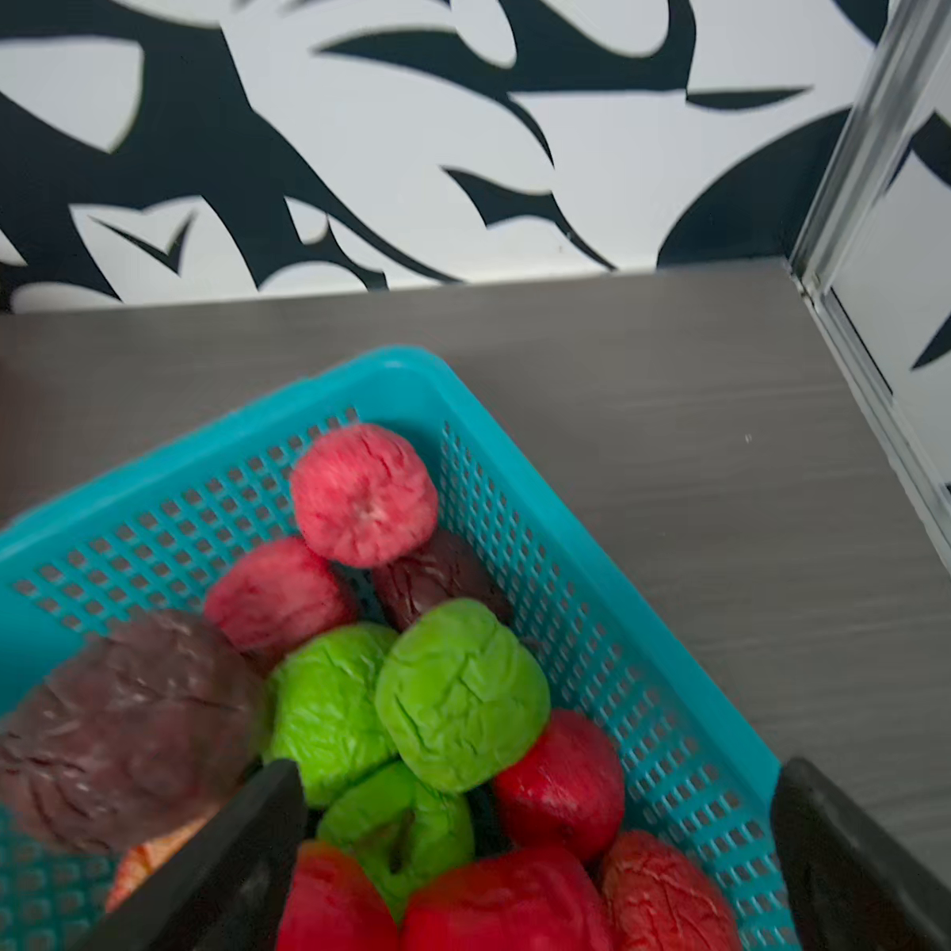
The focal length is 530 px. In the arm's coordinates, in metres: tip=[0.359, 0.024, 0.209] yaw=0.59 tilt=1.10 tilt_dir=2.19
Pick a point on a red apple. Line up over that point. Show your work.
Red apple: at (513, 903)
Where the gripper would land: (571, 847)
Gap right in the picture ≈ -0.017 m
Gap up in the picture ≈ -0.016 m
Picture right, in the arm's axes = (cos(yaw), sin(yaw)) = (cos(0.59), sin(0.59)) = (0.831, 0.556)
Picture up, in the arm's axes = (-sin(yaw), cos(yaw)) = (-0.556, 0.831)
Move = gap right * picture right + gap up * picture up = -0.017 * (0.831, 0.556) + (-0.016) * (-0.556, 0.831) = (-0.005, -0.023) m
Goal = tip + move = (0.359, 0.024) + (-0.005, -0.023) = (0.354, 0.001) m
Length of the move = sqrt((-0.005)^2 + (-0.023)^2) = 0.024 m
Lined up before the move (within 0.02 m)? 0.024 >= 0.02, so no
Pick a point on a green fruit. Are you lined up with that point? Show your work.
Green fruit: at (460, 695)
Where the gripper would land: (571, 847)
Gap right in the picture ≈ -0.040 m
Gap up in the picture ≈ 0.041 m
Picture right, in the arm's axes = (cos(yaw), sin(yaw)) = (cos(0.59), sin(0.59)) = (0.831, 0.556)
Picture up, in the arm's axes = (-sin(yaw), cos(yaw)) = (-0.556, 0.831)
Move = gap right * picture right + gap up * picture up = -0.040 * (0.831, 0.556) + 0.041 * (-0.556, 0.831) = (-0.056, 0.012) m
Goal = tip + move = (0.359, 0.024) + (-0.056, 0.012) = (0.303, 0.036) m
Length of the move = sqrt((-0.056)^2 + 0.012^2) = 0.057 m
Lined up (within 0.02 m)? 0.057 >= 0.02, so no
